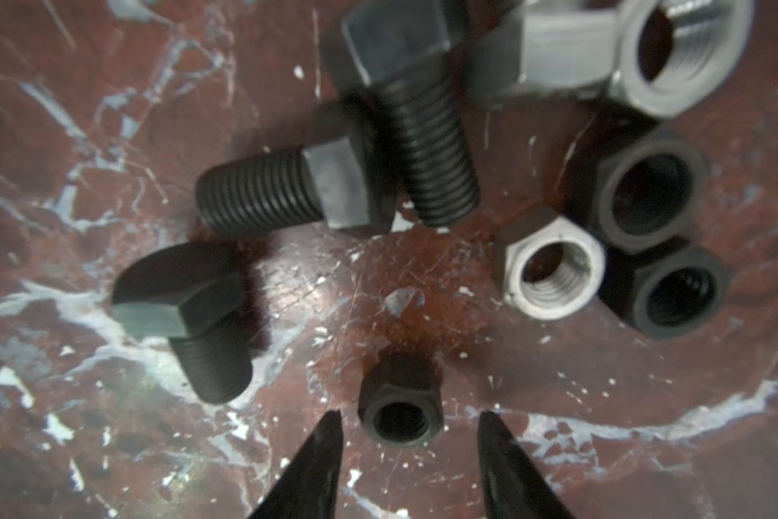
To line the big grey nut at (675, 44) up horizontally with the silver nut at (552, 268) in the image, which way should it slide, right or left? Left.
If a tool sweeps the silver nut at (552, 268) leftward in the camera image, does the silver nut at (552, 268) get closer to the small black nut at (399, 412)? Yes.
To close the gap between the small black nut at (399, 412) and the big grey nut at (675, 44) by moving only the big grey nut at (675, 44), which way should the arm slide it in the image, left or right? Left.
A caption banner slides in from one edge of the photo. From which edge, top or bottom, must it come to cover the big grey nut at (675, 44) before the silver nut at (552, 268)? Top.
